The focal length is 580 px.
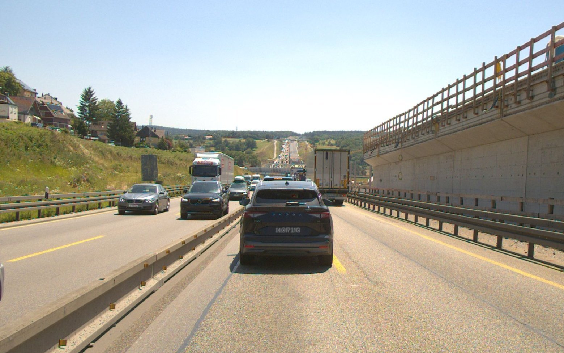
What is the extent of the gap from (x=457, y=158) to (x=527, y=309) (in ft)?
84.9

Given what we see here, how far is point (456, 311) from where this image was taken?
7177 millimetres

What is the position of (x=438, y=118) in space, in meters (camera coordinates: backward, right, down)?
(-32.42, 8.72, -3.09)

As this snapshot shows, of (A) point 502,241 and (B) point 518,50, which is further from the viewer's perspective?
(B) point 518,50

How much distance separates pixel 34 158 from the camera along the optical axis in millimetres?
65956

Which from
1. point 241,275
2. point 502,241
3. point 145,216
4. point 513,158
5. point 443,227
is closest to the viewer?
point 241,275

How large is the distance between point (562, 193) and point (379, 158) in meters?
34.2

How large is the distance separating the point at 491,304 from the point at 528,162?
54.7 feet

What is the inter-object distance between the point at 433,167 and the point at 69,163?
2094 inches

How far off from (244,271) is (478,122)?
18107mm

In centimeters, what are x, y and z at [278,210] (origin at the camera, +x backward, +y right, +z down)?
(-1040, -5, 57)

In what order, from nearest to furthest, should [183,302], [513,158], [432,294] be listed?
[183,302] < [432,294] < [513,158]

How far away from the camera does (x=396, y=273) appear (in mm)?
10331

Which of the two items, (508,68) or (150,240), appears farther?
(508,68)

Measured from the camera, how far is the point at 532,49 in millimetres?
19796

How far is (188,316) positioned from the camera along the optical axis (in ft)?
22.3

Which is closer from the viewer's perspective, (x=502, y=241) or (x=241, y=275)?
(x=241, y=275)

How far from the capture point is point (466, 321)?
22.0 ft

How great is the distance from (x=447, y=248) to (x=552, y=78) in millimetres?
7268

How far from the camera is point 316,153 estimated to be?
4255cm

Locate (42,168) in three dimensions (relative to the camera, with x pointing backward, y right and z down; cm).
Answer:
(-6449, -2608, -77)

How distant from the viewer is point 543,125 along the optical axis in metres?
20.8

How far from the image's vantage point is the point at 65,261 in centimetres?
1176
